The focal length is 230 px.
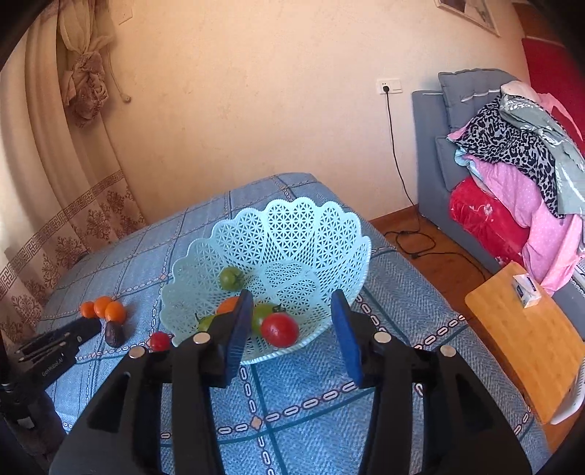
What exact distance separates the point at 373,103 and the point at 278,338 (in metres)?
1.293

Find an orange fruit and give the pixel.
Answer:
(227,305)

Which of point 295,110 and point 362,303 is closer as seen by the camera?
point 362,303

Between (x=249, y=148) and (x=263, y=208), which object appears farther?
(x=249, y=148)

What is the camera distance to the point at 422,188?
4.263 feet

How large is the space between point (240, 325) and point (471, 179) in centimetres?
136.1

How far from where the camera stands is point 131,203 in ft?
3.157

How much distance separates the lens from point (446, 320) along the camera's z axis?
0.156 meters

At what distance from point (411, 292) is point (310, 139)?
1.054 m

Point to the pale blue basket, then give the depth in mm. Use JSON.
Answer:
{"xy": [293, 234], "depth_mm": 283}

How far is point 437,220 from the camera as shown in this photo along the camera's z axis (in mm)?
1251

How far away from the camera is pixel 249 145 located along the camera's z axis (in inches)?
40.77

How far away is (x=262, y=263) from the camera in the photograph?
284mm

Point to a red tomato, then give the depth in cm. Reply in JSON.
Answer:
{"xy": [280, 330], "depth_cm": 15.3}

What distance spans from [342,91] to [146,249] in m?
1.133

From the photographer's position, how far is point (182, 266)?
0.807 ft

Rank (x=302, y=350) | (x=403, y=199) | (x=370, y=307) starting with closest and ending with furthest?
(x=302, y=350)
(x=370, y=307)
(x=403, y=199)

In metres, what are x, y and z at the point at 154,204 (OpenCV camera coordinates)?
(-0.739, -0.193, 1.061)

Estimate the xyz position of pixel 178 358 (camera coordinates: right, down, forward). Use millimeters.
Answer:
(-39, 42, 64)

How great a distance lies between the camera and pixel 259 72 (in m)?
0.852
